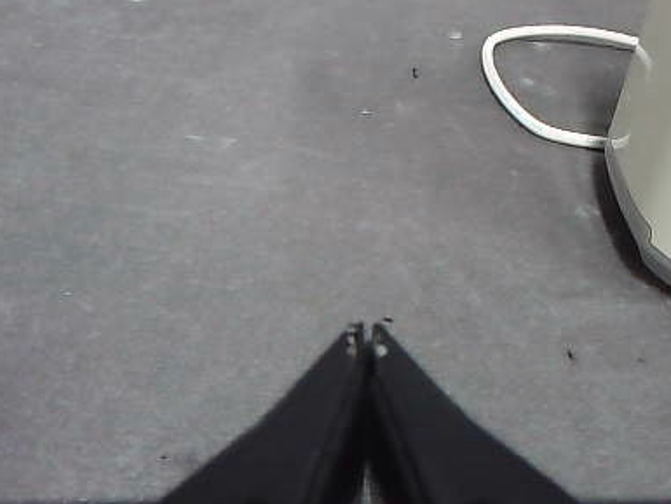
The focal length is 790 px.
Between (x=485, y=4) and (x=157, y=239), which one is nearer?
(x=157, y=239)

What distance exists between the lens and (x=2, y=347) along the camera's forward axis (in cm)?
29.4

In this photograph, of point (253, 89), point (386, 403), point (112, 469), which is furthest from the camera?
point (253, 89)

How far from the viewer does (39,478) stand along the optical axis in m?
0.253

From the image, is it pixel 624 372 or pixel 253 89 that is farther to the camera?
pixel 253 89

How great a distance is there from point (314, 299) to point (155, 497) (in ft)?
0.347

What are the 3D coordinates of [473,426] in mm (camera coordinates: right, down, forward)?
(17, 21, 98)

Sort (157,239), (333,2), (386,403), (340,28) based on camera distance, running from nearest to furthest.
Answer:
(386,403) → (157,239) → (340,28) → (333,2)

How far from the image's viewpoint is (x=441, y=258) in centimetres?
35.7

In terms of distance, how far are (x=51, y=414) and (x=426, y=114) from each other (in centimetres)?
28.5

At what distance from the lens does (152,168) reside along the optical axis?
1.301 ft

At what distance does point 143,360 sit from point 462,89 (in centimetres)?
29.8

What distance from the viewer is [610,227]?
0.390m

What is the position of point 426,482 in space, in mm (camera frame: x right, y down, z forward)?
(9, 24, 84)

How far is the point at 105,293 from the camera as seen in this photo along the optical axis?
0.320 m

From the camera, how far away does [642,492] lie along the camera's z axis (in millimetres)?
266

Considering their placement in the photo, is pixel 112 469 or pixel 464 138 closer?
pixel 112 469

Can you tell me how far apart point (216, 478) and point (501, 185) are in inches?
13.62

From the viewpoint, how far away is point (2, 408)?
27.2cm

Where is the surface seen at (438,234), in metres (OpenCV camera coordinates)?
(0.049, -0.008, 0.372)

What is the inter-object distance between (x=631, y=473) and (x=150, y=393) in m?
0.167

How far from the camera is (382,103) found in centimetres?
47.8

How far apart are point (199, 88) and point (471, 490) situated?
0.419 meters
